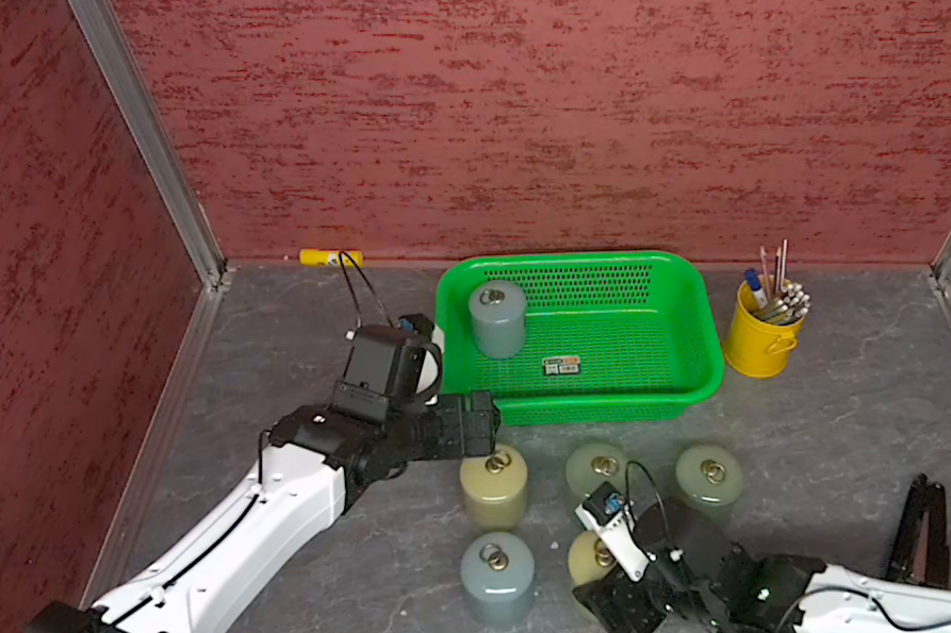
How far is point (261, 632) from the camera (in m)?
0.872
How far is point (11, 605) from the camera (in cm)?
80.2
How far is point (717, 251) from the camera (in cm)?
125.6
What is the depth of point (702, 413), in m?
1.058
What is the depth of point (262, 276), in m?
1.231
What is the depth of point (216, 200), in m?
1.177
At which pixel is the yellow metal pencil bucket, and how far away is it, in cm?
(759, 347), 104.8 cm
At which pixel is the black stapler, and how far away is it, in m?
(921, 556), 0.915 m
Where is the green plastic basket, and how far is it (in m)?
(613, 337), 1.144 m
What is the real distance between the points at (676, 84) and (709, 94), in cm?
4.8
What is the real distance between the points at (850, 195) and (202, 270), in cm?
102.3
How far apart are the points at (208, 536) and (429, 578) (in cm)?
44.9
